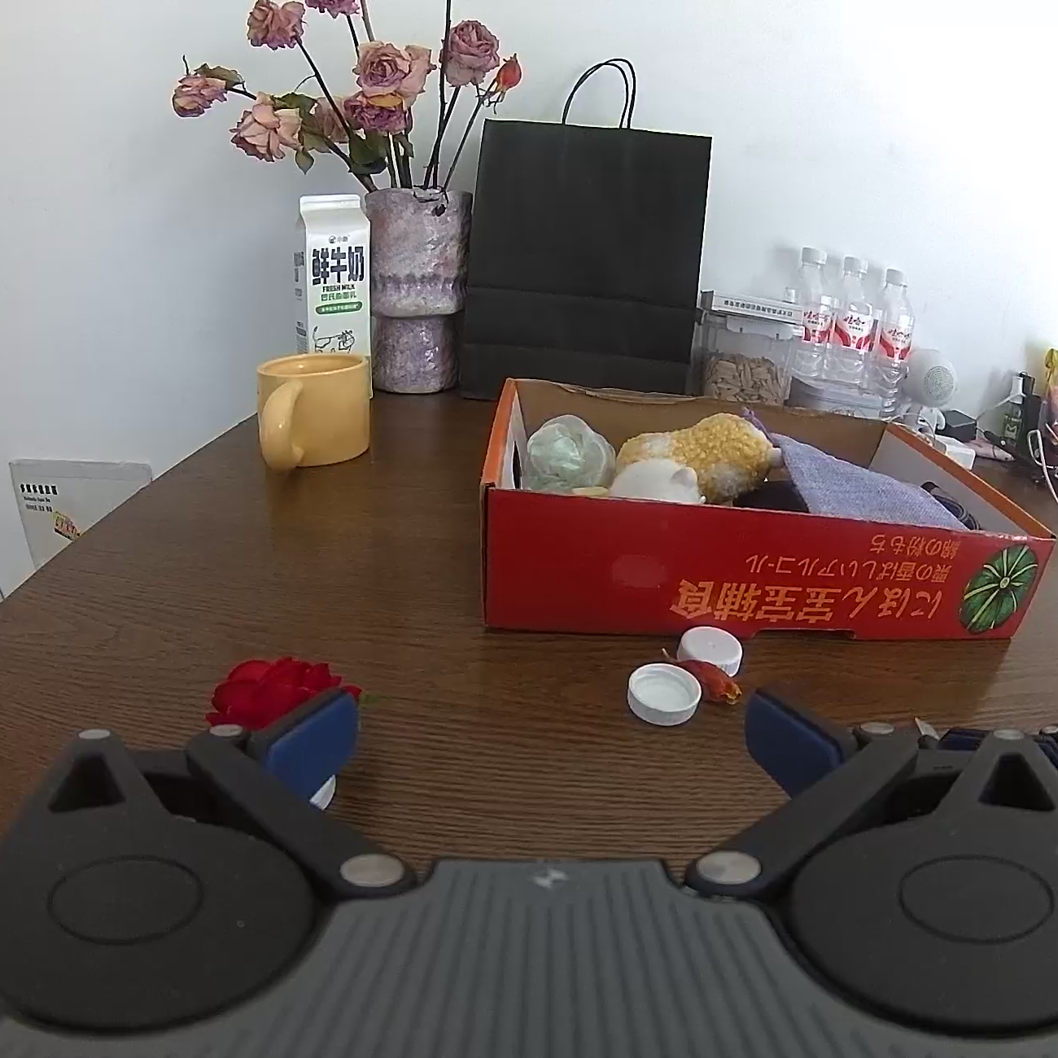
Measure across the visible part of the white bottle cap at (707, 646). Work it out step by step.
True size ≈ 2.9 cm
Edge pixels: (681, 638), (742, 658)
Size in pixels = √((742 − 681)² + (658 − 638)²) = 64 px
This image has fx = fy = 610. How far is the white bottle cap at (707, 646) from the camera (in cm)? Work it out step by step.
Depth = focal length × true size ÷ size in pixels = 610 × 2.9 ÷ 64 = 27.6 cm
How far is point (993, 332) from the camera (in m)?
0.691
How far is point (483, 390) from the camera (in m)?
0.672
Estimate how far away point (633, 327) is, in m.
0.631
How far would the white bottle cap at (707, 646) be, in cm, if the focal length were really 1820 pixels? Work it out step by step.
Depth = focal length × true size ÷ size in pixels = 1820 × 2.9 ÷ 64 = 82.5 cm
